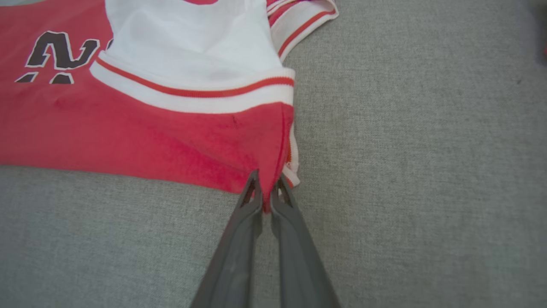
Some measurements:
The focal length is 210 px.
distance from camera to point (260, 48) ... 13 centimetres
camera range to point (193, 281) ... 11 centimetres
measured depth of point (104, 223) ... 12 centimetres
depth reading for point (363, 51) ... 14 centimetres
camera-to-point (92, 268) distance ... 12 centimetres
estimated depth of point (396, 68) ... 13 centimetres
